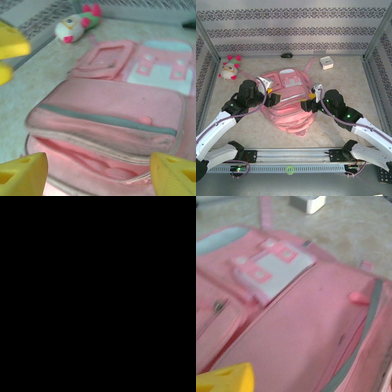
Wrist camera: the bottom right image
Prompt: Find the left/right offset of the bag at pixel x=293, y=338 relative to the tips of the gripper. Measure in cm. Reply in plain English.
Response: In the left-right direction, the bag at pixel x=293, y=338 is displaced from the claw by 3.0 cm left.

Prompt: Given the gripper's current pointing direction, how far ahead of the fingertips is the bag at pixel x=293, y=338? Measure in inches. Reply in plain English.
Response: The gripper's remaining advance to be level with the bag at pixel x=293, y=338 is 4.1 in.

